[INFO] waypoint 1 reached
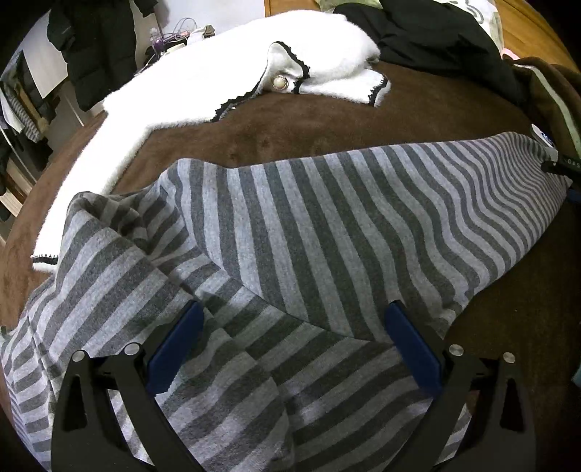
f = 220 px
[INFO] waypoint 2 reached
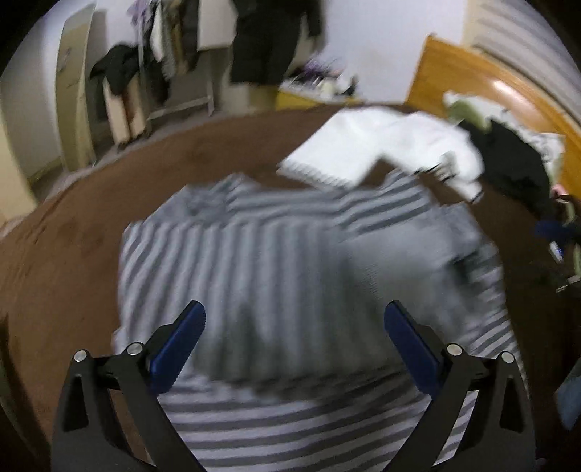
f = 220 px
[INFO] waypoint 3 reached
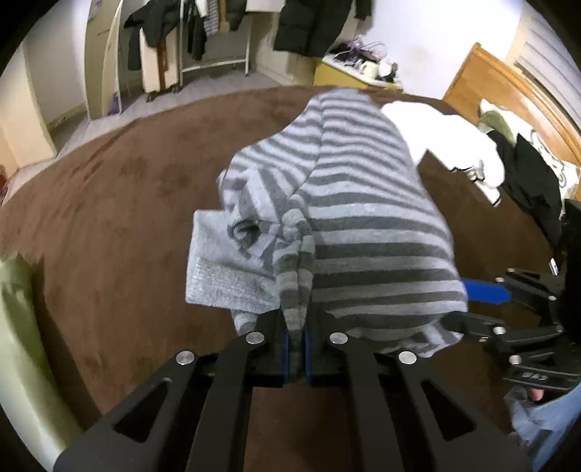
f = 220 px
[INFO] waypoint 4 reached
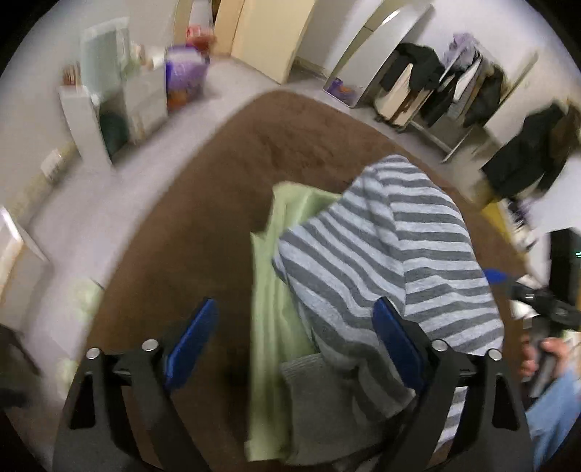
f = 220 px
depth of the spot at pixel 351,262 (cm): 15.4
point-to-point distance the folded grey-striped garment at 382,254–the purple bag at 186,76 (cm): 119.3
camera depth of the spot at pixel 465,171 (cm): 156.3
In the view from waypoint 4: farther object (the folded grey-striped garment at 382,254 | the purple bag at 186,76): purple bag
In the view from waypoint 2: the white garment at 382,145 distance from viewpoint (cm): 41.6
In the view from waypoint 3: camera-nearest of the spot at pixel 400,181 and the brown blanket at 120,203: spot at pixel 400,181
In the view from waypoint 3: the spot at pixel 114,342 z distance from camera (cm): 14.3
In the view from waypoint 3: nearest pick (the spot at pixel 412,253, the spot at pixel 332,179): spot at pixel 412,253
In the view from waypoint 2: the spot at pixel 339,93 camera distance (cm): 109.3
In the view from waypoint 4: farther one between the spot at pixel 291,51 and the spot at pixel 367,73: spot at pixel 367,73
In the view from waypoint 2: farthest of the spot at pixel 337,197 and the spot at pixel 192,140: spot at pixel 192,140
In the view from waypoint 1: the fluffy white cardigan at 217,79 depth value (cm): 20.1
